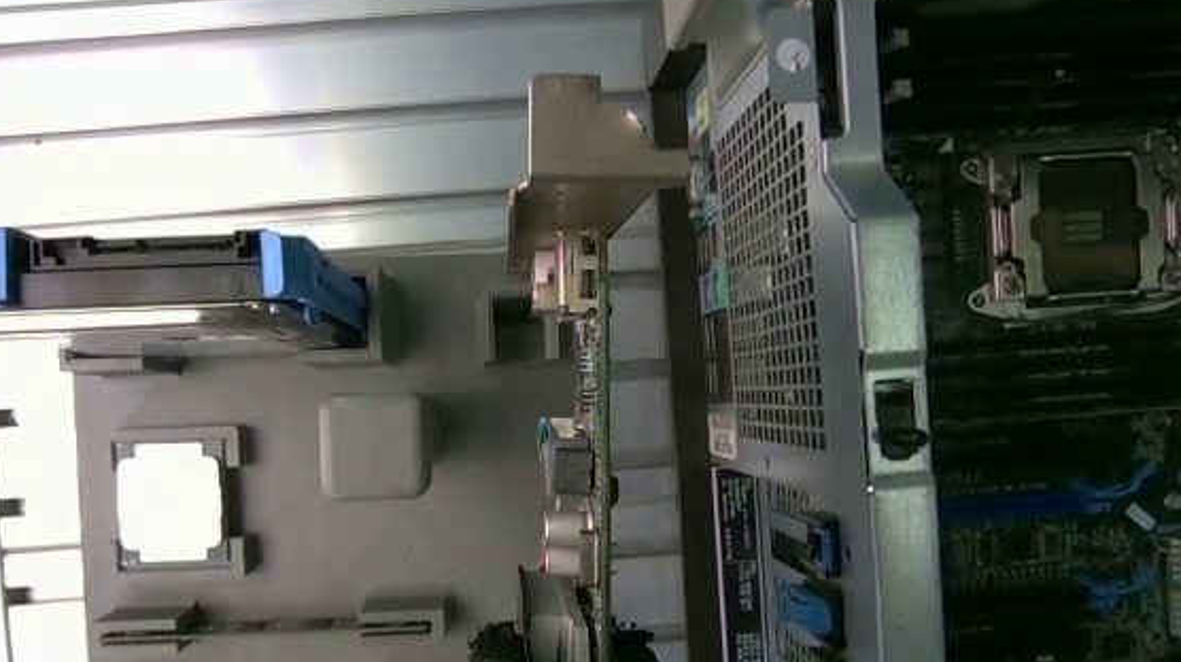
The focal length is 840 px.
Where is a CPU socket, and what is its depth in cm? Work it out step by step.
Position in the image: (1086, 208)
Opposite edges: (1074, 141), (1085, 312)
Size in pixels = √((1085 − 1074)² + (312 − 141)²) = 171 px
Physical size ≈ 7.3 cm
Distance = focal length × physical size ÷ size in pixels = 840 × 7.3 ÷ 171 = 35.9 cm
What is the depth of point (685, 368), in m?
0.35
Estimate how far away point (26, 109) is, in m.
0.37
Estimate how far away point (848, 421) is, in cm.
21.4
